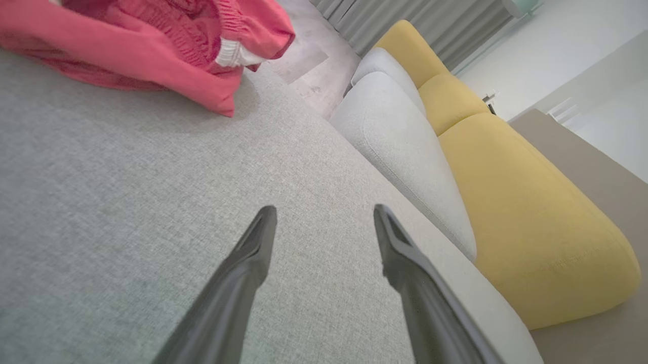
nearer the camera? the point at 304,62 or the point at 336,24 The point at 304,62.
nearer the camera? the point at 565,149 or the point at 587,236 The point at 587,236.
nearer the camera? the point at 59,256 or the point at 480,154 The point at 59,256.
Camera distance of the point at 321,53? 2.01 meters.
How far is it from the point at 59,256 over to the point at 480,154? 1.39 meters.
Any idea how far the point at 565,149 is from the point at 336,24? 2.88 meters.
